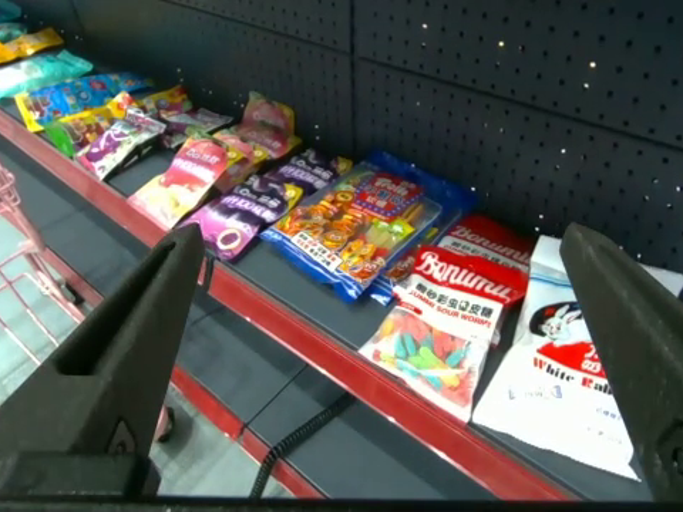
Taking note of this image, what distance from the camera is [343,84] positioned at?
69.0 centimetres

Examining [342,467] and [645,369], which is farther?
[342,467]

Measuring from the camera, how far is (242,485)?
2.907 ft

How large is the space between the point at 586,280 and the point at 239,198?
1.983 feet

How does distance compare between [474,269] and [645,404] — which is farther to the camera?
[474,269]

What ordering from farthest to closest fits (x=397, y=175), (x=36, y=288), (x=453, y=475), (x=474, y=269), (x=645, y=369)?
1. (x=36, y=288)
2. (x=453, y=475)
3. (x=397, y=175)
4. (x=474, y=269)
5. (x=645, y=369)

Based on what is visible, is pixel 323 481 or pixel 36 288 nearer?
pixel 323 481

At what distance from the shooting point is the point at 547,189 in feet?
1.905

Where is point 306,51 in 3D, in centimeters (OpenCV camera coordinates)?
(-5.1, -30.4, 69.9)

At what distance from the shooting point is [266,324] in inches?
22.46

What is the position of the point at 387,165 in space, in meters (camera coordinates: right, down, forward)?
(0.068, -0.130, 0.677)

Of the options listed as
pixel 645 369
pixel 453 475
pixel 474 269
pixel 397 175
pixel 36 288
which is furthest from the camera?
pixel 36 288

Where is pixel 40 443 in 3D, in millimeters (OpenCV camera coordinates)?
(-42, 26, 66)

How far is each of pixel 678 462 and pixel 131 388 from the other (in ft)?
0.314

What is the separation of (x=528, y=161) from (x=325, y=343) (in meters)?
0.332

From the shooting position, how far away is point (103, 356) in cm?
8.3

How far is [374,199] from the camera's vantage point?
24.64 inches

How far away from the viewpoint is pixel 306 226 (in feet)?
1.965

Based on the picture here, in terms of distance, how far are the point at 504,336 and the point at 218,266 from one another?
0.354m

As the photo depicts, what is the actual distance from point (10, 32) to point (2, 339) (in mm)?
774

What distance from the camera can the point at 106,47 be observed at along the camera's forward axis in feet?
3.494

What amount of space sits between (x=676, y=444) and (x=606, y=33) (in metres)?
0.486

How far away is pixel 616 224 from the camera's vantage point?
551mm
